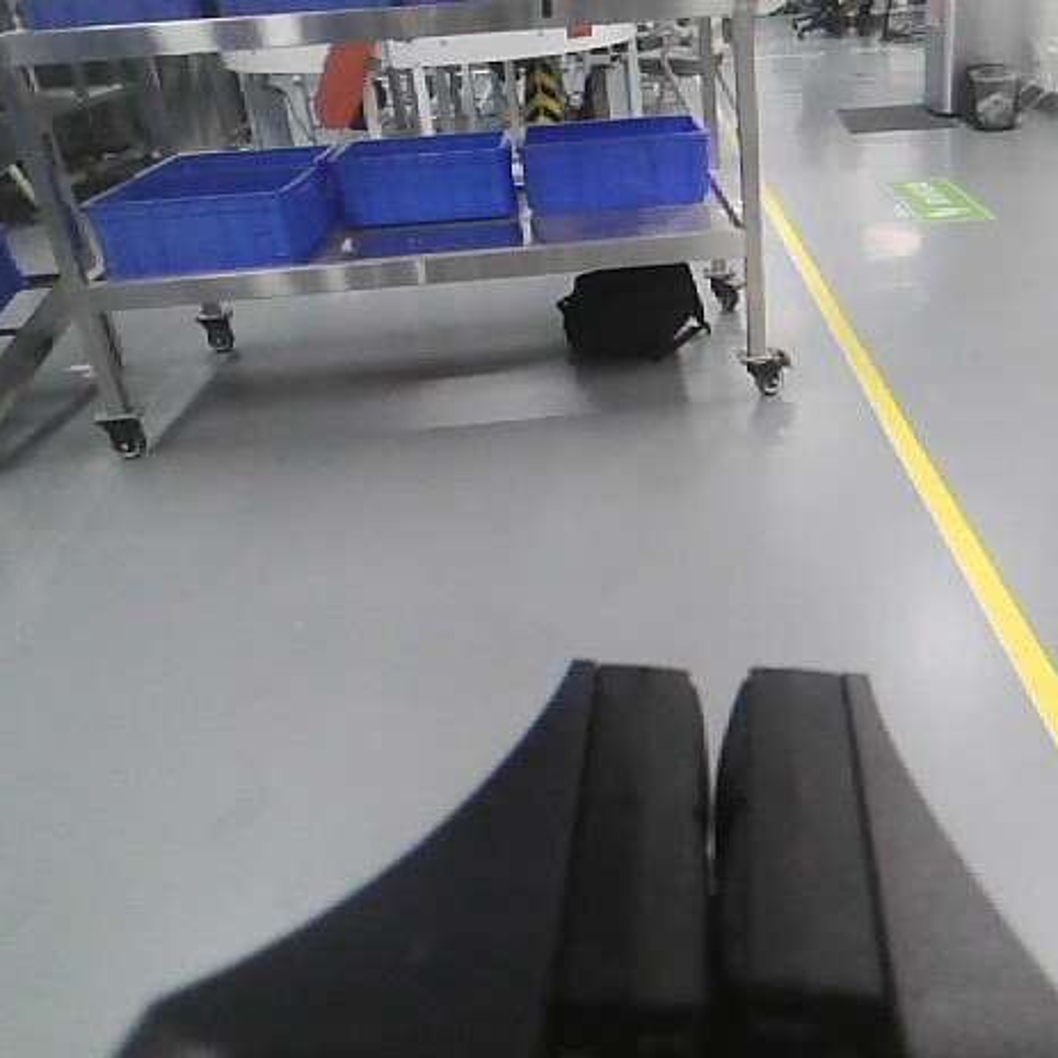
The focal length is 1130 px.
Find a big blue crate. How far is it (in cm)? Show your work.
Position in the image: (622, 161)
Edges: (525, 170), (707, 156)
Size in pixels = sqrt((707 - 525)^2 + (170 - 156)^2) = 183 px
Actual size ≈ 43.5 cm
Depth = focal length * actual size / size in pixels = 1130 * 43.5 / 183 = 268.6 cm
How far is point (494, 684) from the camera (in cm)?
165.9
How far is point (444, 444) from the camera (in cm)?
246.1
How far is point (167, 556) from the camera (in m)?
2.090
